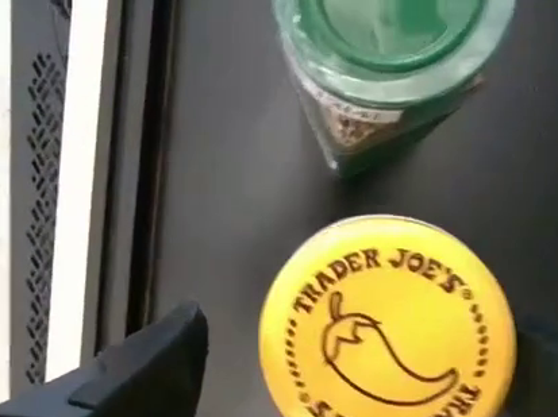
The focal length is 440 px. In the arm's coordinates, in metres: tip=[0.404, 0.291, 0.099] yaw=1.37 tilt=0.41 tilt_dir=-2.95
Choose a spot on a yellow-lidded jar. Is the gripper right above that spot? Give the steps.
Yellow-lidded jar: at (388, 342)
Spot straight below the gripper: (340, 323)
Gap right in the image ≈ 0.011 m
Gap up in the image ≈ 0.001 m
Image right, in the arm's axes = (cos(yaw), sin(yaw)) = (cos(1.37), sin(1.37)) = (0.199, 0.980)
Image up, in the arm's axes = (-sin(yaw), cos(yaw)) = (-0.980, 0.199)
Move = gap right × image right + gap up × image up = 0.011 × (0.199, 0.980) + 0.001 × (-0.980, 0.199) = (0.001, 0.011) m
Target = tip + move = (0.404, 0.291) + (0.001, 0.011) = (0.405, 0.302) m
Distance to move = √(0.001² + 0.011²) = 0.011 m
Lined up (within 0.02 m)? 0.011 < 0.02, so yes
